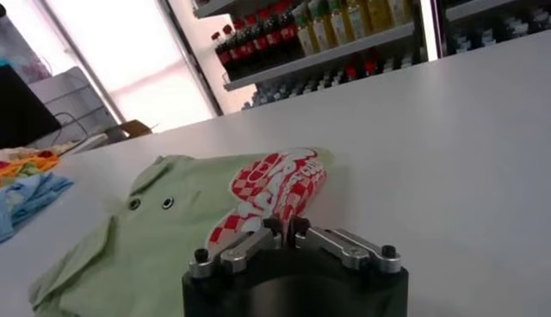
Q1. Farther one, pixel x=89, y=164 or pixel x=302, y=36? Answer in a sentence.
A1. In this photo, of pixel x=89, y=164 and pixel x=302, y=36, the more distant one is pixel x=302, y=36.

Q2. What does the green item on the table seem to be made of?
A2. It seems to be made of soft fabric.

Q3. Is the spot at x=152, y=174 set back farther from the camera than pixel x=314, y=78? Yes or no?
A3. No

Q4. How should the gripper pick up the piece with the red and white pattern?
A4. Pinch a fold of it gently and lift slowly, so it doesn't slip or get pulled out of shape.

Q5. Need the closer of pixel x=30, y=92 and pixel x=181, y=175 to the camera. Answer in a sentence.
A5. Of pixel x=30, y=92 and pixel x=181, y=175, nearest the camera position is pixel x=181, y=175.

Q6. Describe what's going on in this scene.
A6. A dark gripper with metal linkages is reaching toward a piece of green cloth with a red and white patterned part, lying on a pale tabletop. Other colorful cloth-like items are piled at the left. Shelves of bottled drinks stand in the background beside a bright window or door.

